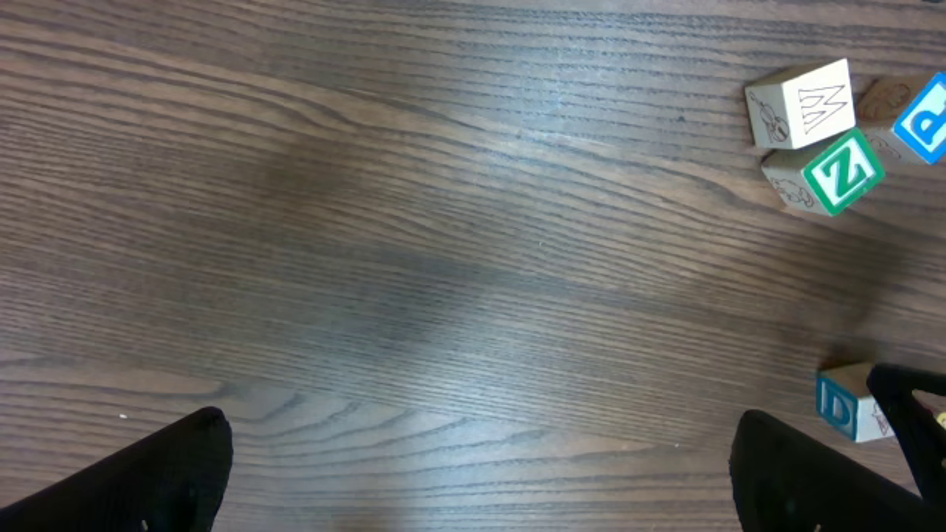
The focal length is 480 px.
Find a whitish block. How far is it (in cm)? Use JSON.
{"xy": [800, 101], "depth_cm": 20.6}
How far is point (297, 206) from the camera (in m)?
0.24
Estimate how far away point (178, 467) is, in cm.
7.4
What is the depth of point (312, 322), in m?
0.25
